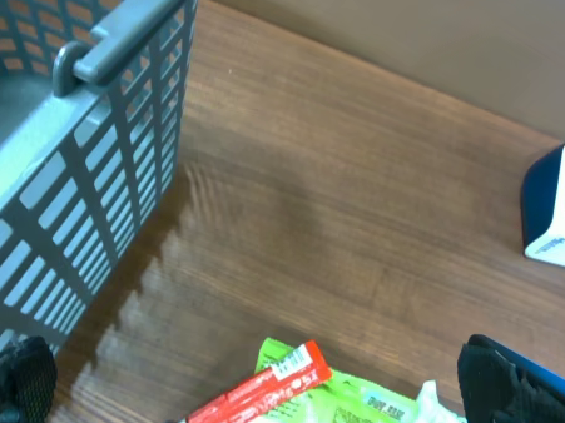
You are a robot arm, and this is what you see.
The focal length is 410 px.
- closer to camera: point (269, 239) or point (380, 94)?
- point (269, 239)
- What's the length of the vector from point (165, 214) to point (470, 249)?
- 34.0 cm
- Which one is more distant from the lens: point (470, 249) or point (59, 31)?
- point (470, 249)
- Which is closer to where the photo was taken from, point (165, 214) or point (218, 51)?
- point (165, 214)
- What is the distance between the camera and point (247, 327)?
- 38.6 cm
- Checking: how far is point (218, 51) from point (59, 31)?
- 21.1 cm
